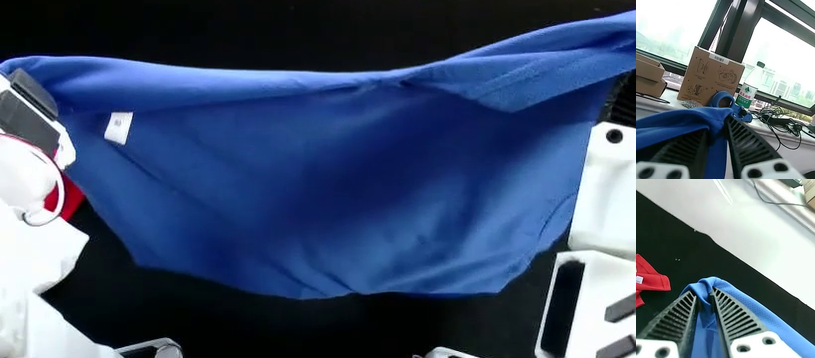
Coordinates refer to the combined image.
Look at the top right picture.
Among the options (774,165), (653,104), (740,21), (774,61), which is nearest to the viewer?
(774,165)

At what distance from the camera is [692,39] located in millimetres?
869

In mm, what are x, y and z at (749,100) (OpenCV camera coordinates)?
(83, 37, 584)

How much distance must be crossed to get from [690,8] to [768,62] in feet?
1.655

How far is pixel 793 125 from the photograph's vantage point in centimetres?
70.4

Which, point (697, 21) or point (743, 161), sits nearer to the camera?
point (743, 161)

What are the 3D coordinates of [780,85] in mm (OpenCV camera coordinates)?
(353, -23, 1060)

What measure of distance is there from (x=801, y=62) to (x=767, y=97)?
33.6 centimetres

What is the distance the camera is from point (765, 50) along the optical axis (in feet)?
3.136

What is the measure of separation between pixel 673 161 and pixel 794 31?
1001 millimetres

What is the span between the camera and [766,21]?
0.896 metres

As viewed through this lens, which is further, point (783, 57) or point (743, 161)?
point (783, 57)

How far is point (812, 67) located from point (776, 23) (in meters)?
0.406

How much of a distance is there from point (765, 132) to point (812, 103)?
2.430ft

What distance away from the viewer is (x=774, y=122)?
0.681 metres

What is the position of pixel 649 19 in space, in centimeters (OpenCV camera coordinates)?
(-35.3, -32.4, 80.1)

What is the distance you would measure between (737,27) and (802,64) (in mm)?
566

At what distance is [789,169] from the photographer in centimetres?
7.4

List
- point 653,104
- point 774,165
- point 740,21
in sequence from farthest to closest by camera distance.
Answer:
point 740,21, point 653,104, point 774,165

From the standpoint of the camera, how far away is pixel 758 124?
616 mm

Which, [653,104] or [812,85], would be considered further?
[812,85]

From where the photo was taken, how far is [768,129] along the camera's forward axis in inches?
23.99

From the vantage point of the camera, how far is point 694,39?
0.871 metres
